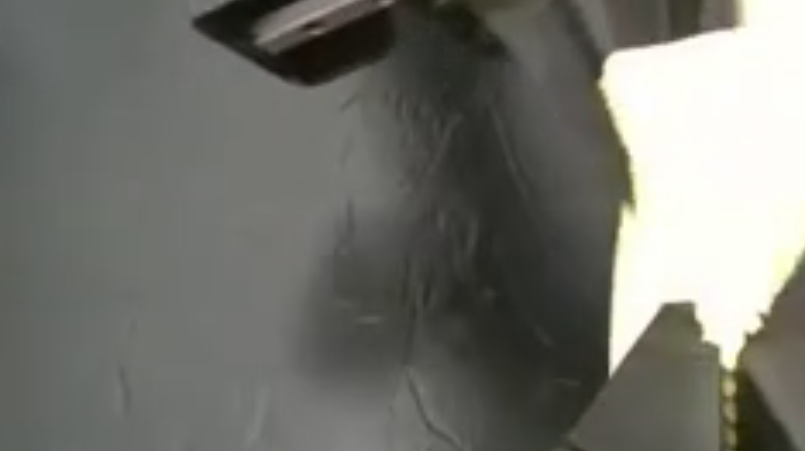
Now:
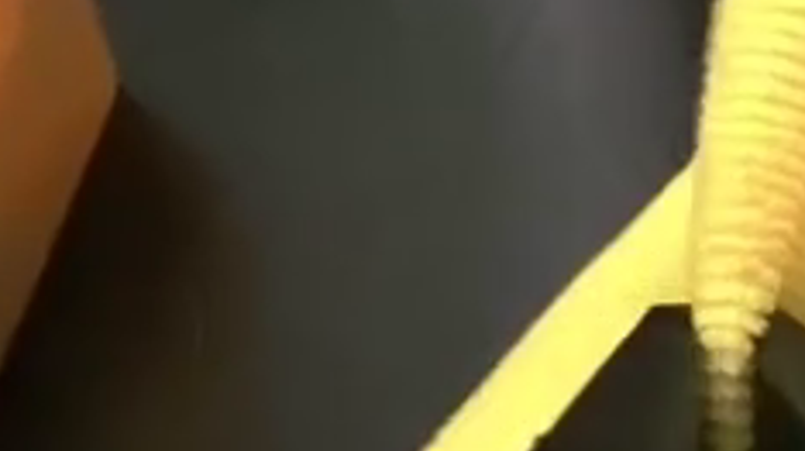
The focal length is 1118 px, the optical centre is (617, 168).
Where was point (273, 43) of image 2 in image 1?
out of view
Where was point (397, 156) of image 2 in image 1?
out of view
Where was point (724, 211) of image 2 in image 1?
moved
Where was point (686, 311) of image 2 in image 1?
on the gripper
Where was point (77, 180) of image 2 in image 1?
out of view
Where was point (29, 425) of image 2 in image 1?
out of view
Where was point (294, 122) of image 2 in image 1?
out of view
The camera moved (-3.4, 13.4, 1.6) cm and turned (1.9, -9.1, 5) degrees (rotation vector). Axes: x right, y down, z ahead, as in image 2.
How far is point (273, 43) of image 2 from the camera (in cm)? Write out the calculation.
Match in image 1: out of view, so can't triangulate
Depth: about 26.6 cm
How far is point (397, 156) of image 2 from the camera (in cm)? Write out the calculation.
Match in image 1: out of view, so can't triangulate
Depth: about 22.8 cm
